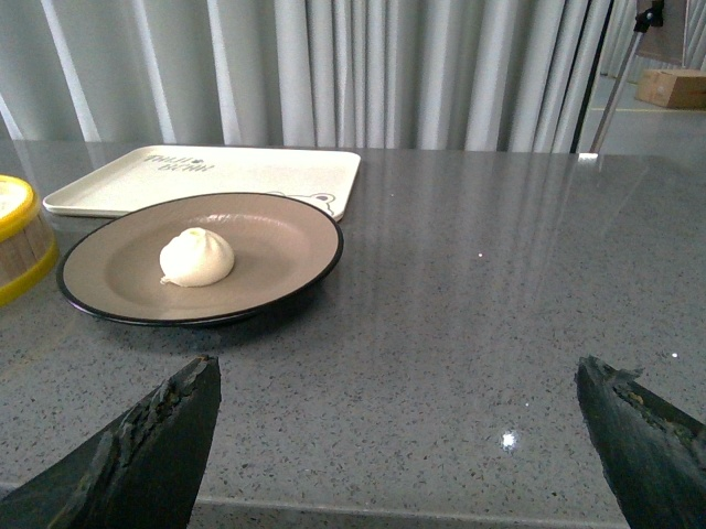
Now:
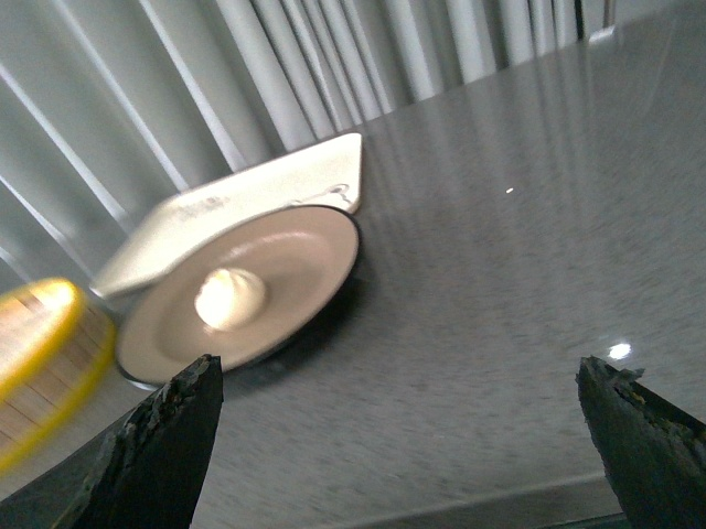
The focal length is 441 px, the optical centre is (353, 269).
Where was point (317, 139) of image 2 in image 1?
[316, 145]
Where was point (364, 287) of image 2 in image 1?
[326, 292]
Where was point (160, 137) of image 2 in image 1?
[167, 83]
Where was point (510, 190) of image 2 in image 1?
[480, 254]
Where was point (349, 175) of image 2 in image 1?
[339, 189]
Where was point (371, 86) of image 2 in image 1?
[383, 119]
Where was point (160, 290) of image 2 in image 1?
[123, 226]
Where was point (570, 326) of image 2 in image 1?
[502, 387]
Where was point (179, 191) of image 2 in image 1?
[164, 141]
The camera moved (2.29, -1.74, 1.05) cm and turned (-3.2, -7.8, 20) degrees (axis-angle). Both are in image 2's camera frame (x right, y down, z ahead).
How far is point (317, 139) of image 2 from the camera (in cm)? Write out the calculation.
In image 1: (316, 145)
Lens distortion: small
Corrected for the turn = (316, 145) rotated by (3.2, 7.8, -20) degrees = (330, 130)
Shift in x = 330 − 317 = 13 px
Pixels from centre = 330 − 353 = -23 px
Depth = (focal length × move right − pixels from centre × move ahead) / shift = (441 × 2.29 − (-23) × 1.05) / 13 = (1009.89 − (-24.15)) / 13 = 1034.04 / 13 = 79.5 cm
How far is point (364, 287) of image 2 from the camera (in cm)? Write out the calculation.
In image 1: (326, 292)
Lens distortion: small
Corrected for the turn = (326, 292) rotated by (3.2, 7.8, -20) degrees = (390, 265)
Shift in x = 390 − 364 = 26 px
Pixels from centre = 390 − 353 = 37 px
Depth = (focal length × move right − pixels from centre × move ahead) / shift = (441 × 2.29 − 37 × 1.05) / 26 = (1009.89 − 38.85) / 26 = 971.04 / 26 = 37.3 cm
